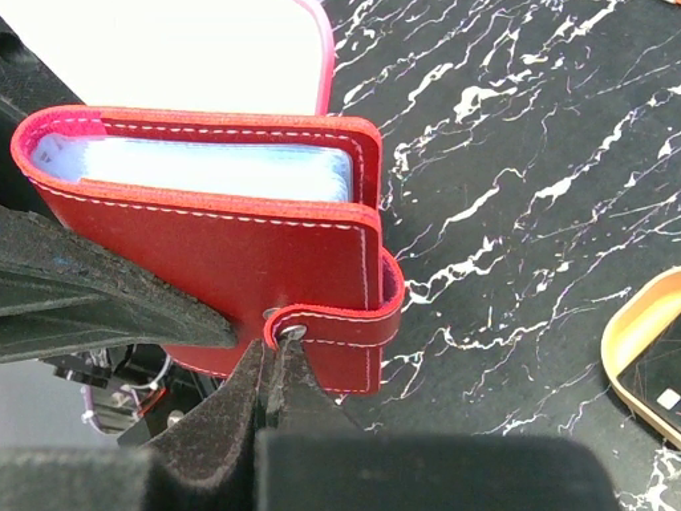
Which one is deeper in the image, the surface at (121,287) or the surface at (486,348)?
surface at (486,348)

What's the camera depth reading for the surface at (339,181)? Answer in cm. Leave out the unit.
11.3

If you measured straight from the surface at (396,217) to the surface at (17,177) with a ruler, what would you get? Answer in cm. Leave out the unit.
41.5

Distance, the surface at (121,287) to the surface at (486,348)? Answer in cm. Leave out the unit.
36.6

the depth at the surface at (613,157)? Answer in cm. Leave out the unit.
46.8

